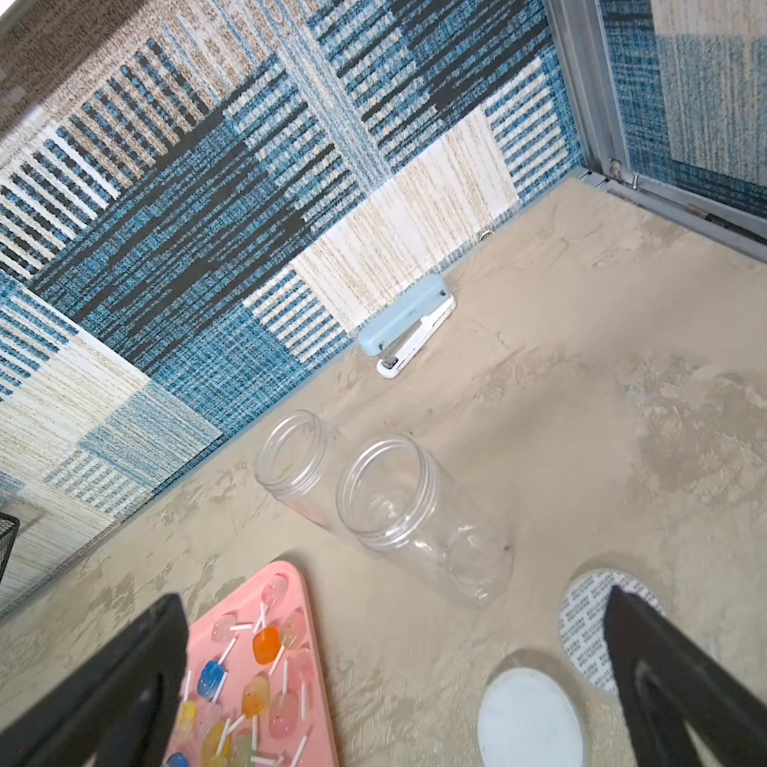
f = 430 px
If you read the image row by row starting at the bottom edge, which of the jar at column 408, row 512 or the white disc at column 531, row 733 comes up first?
The white disc

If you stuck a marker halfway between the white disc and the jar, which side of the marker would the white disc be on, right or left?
Right

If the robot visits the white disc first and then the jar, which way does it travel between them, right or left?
Left

